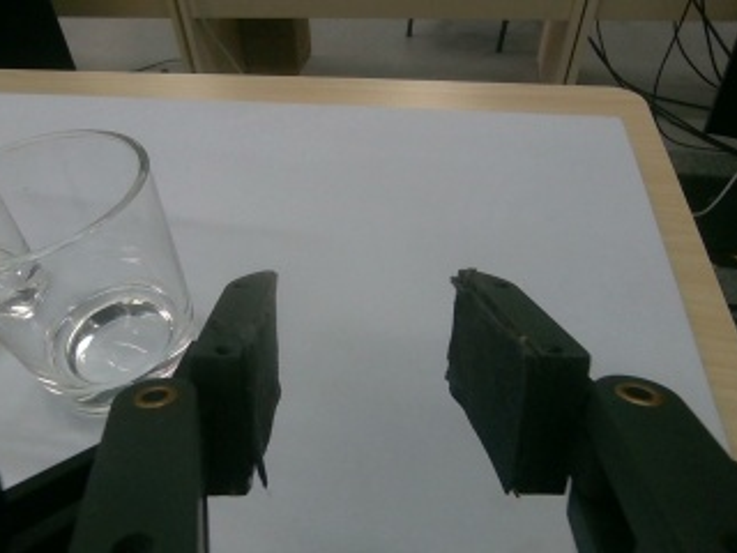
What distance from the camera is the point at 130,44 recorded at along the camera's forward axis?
2.325 meters

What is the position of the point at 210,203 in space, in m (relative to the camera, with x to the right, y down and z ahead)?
(-0.091, -0.042, 0.281)

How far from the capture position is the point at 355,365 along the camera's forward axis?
7.94 inches

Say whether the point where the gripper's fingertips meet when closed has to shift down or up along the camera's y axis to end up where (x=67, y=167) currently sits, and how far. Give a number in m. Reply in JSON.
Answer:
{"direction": "up", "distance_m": 0.047}

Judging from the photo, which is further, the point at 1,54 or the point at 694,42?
the point at 694,42

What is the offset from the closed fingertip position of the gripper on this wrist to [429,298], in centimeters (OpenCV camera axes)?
(2.9, 0.3, 11.5)

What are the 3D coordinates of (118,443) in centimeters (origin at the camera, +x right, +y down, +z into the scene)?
(-3.1, 2.1, 5.9)

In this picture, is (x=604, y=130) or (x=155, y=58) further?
(x=155, y=58)

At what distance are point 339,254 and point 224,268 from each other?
2.26 inches

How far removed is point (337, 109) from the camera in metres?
0.359

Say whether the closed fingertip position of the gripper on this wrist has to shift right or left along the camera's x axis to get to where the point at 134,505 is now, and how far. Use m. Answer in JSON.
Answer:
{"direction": "left", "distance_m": 0.022}

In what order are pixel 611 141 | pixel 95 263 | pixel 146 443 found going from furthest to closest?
pixel 611 141
pixel 95 263
pixel 146 443

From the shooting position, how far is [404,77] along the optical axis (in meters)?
1.950

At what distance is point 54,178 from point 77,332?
6.5 centimetres

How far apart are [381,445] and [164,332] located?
0.286 ft

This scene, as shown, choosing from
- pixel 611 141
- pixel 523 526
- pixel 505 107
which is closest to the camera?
pixel 523 526

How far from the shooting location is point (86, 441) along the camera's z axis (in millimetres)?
177

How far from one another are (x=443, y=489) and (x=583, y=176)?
0.202 m

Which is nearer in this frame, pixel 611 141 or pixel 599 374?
pixel 599 374

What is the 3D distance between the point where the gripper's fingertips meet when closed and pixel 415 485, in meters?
0.085

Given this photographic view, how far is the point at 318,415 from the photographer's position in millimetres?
186

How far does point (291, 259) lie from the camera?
24.7 cm

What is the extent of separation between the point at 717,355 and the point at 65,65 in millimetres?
1653

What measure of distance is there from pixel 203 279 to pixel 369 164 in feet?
0.414

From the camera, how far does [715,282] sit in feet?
0.844

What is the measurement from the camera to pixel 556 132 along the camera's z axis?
0.327m

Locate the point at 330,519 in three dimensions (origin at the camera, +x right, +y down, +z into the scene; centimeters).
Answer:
(-1.2, 7.8, 15.9)
